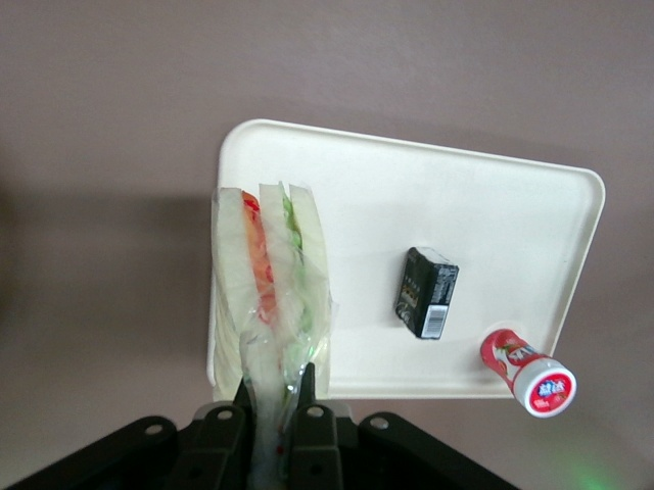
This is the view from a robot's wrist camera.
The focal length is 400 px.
(1) camera to the sandwich at column 270, row 287 distance pls
In cm, please. No need to be exact.
Solution: approx. 16 cm
(2) between the spot at pixel column 589, row 268 and the spot at pixel column 260, row 147 which is further from camera
Solution: the spot at pixel column 589, row 268
(3) I'd like the distance from the camera to the spot at pixel column 295, row 283. In cm, please. No need to be exact.
Solution: approx. 17 cm
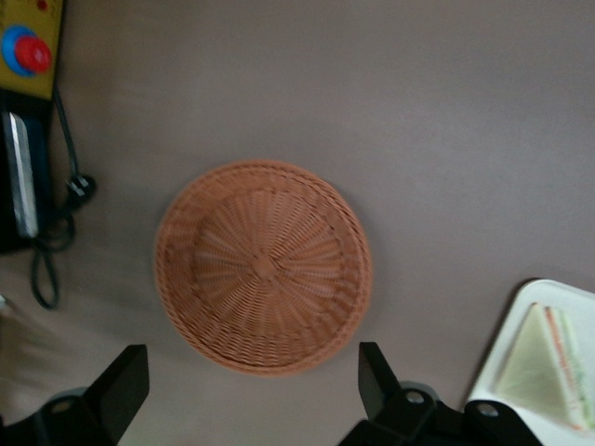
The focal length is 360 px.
(4) camera to the cream tray at column 559, row 290 distance pls
In cm, please. No need to be exact.
Solution: approx. 48 cm
(5) I'd like the distance from the camera to the spot at pixel column 477, row 234. In cm, please. No need to be exact.
Solution: approx. 49 cm
